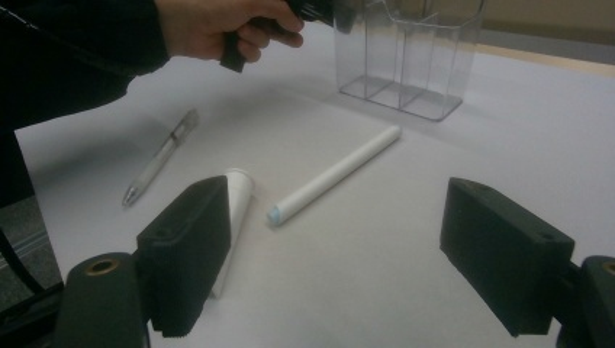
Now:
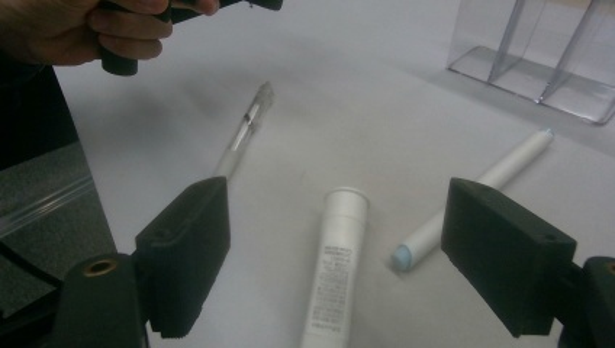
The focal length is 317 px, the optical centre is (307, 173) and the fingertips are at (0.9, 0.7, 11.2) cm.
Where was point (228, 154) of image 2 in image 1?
[152, 162]
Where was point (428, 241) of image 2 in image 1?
[296, 203]
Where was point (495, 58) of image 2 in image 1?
[366, 80]
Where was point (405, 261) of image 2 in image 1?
[275, 218]
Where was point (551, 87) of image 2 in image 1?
[406, 98]
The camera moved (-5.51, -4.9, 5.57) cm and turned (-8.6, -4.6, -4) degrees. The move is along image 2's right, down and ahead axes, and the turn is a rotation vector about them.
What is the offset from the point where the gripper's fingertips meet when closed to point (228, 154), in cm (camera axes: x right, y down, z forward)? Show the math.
In image 1: (152, 162)
Lens distortion: small
Corrected for the turn = (152, 162) rotated by (8.6, 4.6, 4) degrees = (183, 105)
Shift in y = 105 − 154 = -49 px
Pixels from centre = 105 − 173 = -68 px
Depth = (focal length × move down − pixels from centre × move ahead) / shift = (317 × (-4.9) − (-68) × 5.57) / (-49) = (-1553.3 − (-378.76)) / (-49) = -1174.54 / (-49) = 24.0 cm
Right of the camera = (x − centre x) × depth / focal length = (228 − 307) × 24.0 / 317 = -6.0 cm
Down from the camera = (y − centre y) × depth / focal length = (154 − 173) × 24.0 / 317 = -1.4 cm
Offset = (right, down, depth) − fingertips = (-6.0, -1.4, 24.0) − (0.9, 0.7, 11.2) = (-6.9, -2.1, 12.8) cm
Between the fingers? no
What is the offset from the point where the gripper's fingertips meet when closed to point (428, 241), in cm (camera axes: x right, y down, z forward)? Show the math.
In image 1: (296, 203)
Lens distortion: small
Corrected for the turn = (296, 203) rotated by (8.6, 4.6, 4) degrees = (321, 155)
Shift in x = 321 − 428 = -107 px
Pixels from centre = 321 − 307 = 14 px
Depth = (focal length × move right − pixels from centre × move ahead) / shift = (317 × (-5.51) − 14 × 5.57) / (-107) = (-1746.67 − 77.98) / (-107) = -1824.65 / (-107) = 17.1 cm
Right of the camera = (x − centre x) × depth / focal length = (428 − 307) × 17.1 / 317 = 6.5 cm
Down from the camera = (y − centre y) × depth / focal length = (241 − 173) × 17.1 / 317 = 3.7 cm
Offset = (right, down, depth) − fingertips = (6.5, 3.7, 17.1) − (0.9, 0.7, 11.2) = (5.6, 3.0, 5.9) cm
Between the fingers? no
